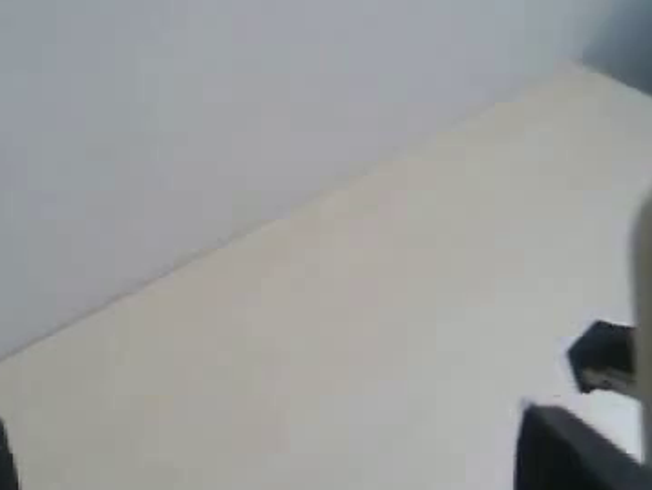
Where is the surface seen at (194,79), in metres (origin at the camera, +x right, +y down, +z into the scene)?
(-0.075, -0.094, 0.508)

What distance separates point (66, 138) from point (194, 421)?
19.4 centimetres

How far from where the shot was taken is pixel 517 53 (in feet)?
2.788

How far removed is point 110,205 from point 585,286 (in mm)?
397

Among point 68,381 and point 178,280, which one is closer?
point 68,381

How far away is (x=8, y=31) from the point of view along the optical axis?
0.385m

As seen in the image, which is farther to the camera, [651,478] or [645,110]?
[645,110]

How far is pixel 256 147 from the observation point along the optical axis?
2.000 ft

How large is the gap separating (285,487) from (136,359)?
0.431 ft

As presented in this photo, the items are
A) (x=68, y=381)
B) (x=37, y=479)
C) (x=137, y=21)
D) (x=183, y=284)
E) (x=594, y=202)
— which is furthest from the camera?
(x=594, y=202)

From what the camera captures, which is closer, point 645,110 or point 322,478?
point 322,478

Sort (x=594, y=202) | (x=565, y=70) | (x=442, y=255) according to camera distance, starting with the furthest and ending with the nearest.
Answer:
(x=565, y=70)
(x=594, y=202)
(x=442, y=255)

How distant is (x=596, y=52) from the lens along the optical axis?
3.322 feet

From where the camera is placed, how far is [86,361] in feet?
1.860

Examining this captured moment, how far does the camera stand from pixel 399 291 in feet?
2.241

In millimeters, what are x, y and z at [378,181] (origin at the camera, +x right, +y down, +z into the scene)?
(46, -56, 798)

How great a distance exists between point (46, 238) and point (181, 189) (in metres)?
0.103

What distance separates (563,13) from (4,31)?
61.8 cm

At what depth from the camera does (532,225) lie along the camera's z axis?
0.788m

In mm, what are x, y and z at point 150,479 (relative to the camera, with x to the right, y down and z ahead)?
(-100, 134, 508)

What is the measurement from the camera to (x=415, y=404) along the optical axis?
59.5 centimetres

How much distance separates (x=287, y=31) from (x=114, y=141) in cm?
13.7

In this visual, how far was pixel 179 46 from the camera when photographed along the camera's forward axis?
481 mm
